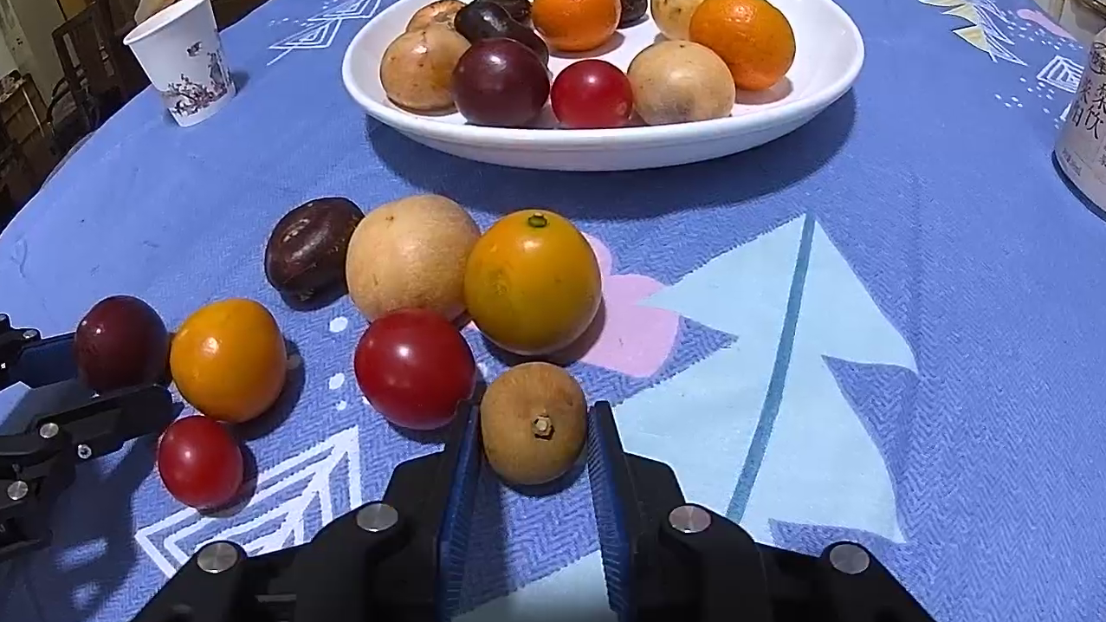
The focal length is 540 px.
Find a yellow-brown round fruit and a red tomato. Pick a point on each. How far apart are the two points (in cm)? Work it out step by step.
Yellow-brown round fruit: at (533, 405), depth ≈ 11.6 cm
Red tomato: at (413, 366), depth ≈ 12.5 cm
Offset in the image plane ≈ 3.0 cm
Depth offset = 12.5 − 11.6 = 0.9 cm
Distance = √(offset in the image plane² + depth offset²) = √(3.0² + 0.9²) = 3.1 cm
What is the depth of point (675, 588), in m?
0.066
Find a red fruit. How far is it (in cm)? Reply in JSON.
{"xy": [591, 97], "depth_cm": 18.3}
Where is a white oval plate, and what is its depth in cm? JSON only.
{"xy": [702, 139], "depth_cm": 15.5}
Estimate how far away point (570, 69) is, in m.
0.188
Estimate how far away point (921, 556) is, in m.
0.093
